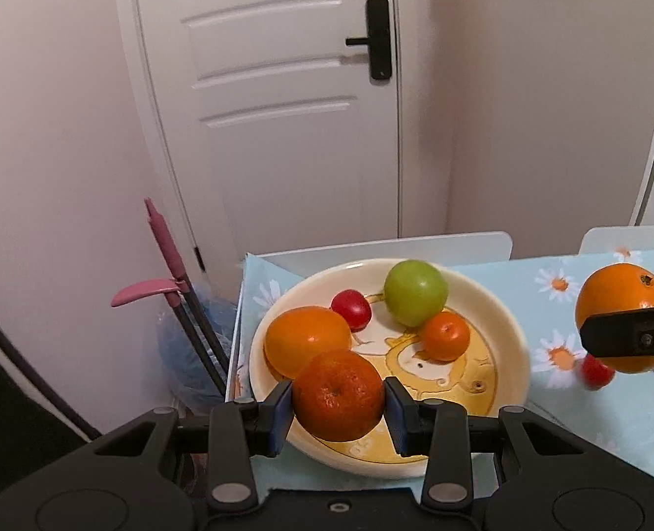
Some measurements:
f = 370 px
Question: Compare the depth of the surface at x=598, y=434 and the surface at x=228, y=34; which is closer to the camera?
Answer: The surface at x=598, y=434.

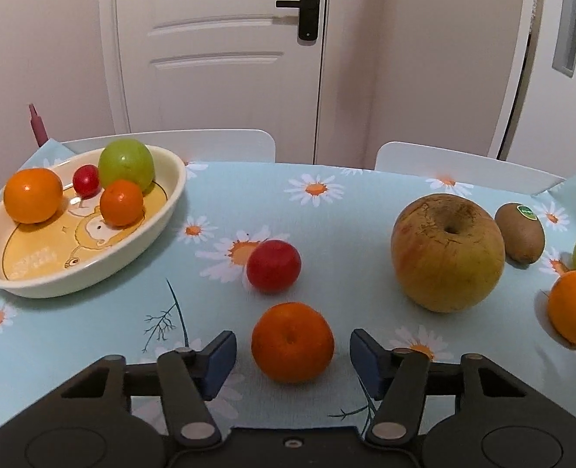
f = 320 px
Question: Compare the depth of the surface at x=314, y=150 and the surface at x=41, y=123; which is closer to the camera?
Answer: The surface at x=41, y=123.

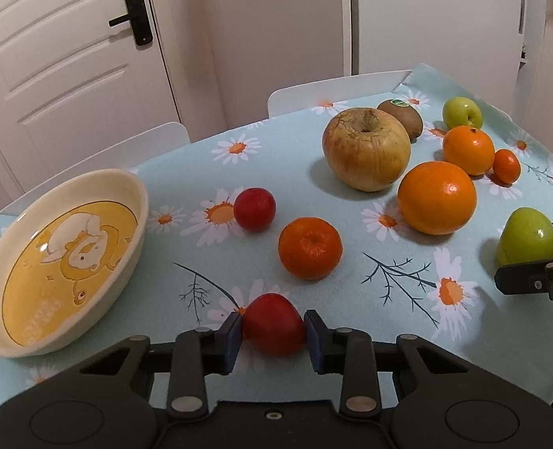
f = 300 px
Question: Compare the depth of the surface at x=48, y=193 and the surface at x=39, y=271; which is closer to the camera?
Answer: The surface at x=39, y=271.

